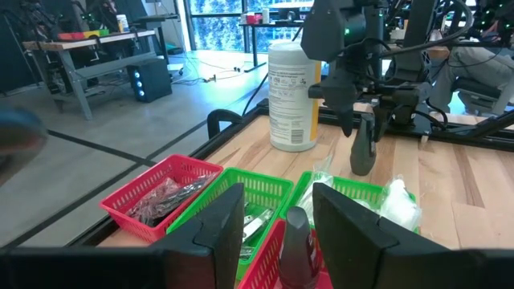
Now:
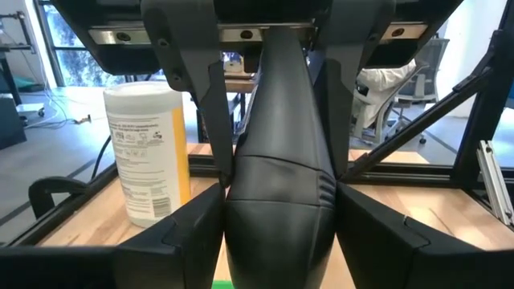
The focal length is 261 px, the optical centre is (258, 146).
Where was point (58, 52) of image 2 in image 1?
[193, 19]
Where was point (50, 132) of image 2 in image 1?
[187, 87]
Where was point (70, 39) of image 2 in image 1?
[200, 7]
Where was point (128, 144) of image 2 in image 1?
[281, 86]
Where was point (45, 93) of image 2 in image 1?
[183, 55]
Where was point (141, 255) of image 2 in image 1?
on the gripper
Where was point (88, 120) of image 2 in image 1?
[214, 79]
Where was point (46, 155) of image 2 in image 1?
[184, 106]
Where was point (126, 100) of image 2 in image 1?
[286, 54]
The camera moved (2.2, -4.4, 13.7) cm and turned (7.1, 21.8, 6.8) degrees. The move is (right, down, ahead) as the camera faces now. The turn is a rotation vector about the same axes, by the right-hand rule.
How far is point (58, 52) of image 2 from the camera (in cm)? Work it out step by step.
Match in image 1: (193, 19)
Lens distortion: small
Corrected for the turn = (193, 19) rotated by (-7.1, -21.8, -6.8) degrees = (61, 52)
Shift in x = 61 - 58 = 3 px, too small to triangulate
Estimated depth: about 449.1 cm
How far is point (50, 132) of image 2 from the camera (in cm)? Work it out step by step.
Match in image 1: (187, 87)
Lens distortion: small
Corrected for the turn = (187, 87) rotated by (-7.1, -21.8, -6.8) degrees = (58, 129)
Shift in x = 58 - 50 = 8 px, too small to triangulate
Estimated depth: about 329.5 cm
